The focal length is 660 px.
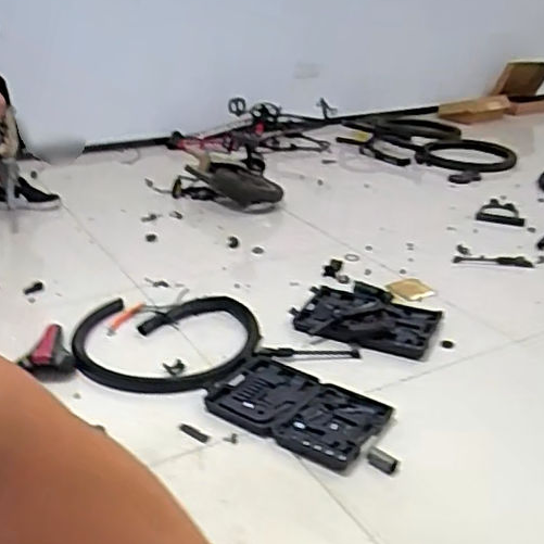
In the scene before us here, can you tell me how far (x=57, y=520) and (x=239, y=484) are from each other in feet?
3.343

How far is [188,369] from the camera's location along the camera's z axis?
1.583m

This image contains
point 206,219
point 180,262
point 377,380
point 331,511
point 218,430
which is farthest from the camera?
point 206,219

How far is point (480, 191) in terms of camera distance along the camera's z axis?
2.821m

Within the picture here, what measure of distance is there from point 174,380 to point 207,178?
1.262 meters

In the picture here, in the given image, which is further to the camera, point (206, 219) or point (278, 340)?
point (206, 219)

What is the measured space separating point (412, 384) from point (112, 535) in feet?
4.421

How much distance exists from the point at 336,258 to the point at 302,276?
0.154 m

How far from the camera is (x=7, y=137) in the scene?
219.1cm

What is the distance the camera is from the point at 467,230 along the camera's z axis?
2.458 m

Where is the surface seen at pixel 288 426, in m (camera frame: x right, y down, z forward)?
(0.035, 0.336, 1.418)

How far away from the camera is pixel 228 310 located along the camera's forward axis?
6.023 feet

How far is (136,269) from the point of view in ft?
7.109

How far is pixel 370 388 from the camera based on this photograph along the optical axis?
1.550 m

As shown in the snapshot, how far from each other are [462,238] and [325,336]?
33.44 inches

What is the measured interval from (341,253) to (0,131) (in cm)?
118.3

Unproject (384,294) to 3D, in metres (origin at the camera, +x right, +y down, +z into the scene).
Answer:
(0.319, 0.067, 1.895)

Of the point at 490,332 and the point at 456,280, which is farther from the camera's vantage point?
the point at 456,280

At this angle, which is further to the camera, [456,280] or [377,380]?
[456,280]

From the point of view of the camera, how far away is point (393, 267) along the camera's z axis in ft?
7.086

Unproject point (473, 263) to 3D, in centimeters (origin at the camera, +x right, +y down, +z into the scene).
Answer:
(66.5, -2.5, 222.6)

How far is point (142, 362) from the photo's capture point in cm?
167.0

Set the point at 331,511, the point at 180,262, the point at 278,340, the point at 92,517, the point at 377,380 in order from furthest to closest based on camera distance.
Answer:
1. the point at 180,262
2. the point at 278,340
3. the point at 377,380
4. the point at 331,511
5. the point at 92,517
